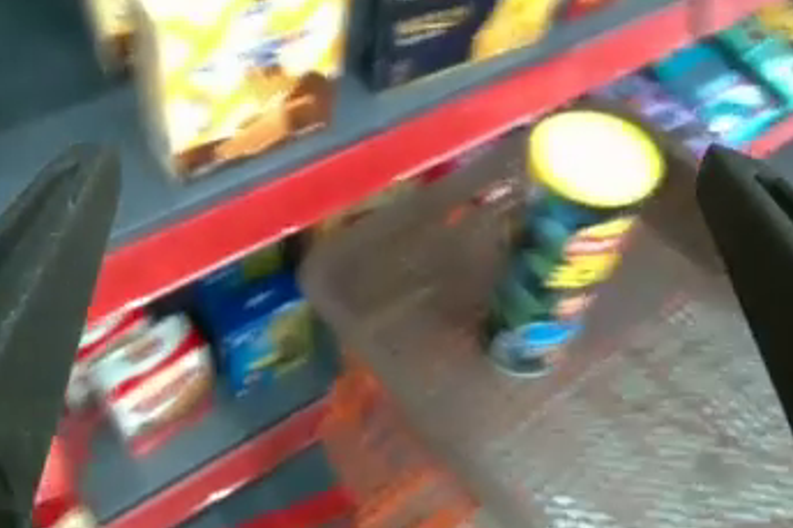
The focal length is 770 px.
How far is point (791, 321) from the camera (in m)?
0.100
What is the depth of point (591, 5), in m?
0.620
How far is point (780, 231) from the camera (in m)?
0.102
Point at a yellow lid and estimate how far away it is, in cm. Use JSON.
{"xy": [591, 153], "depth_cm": 43.9}
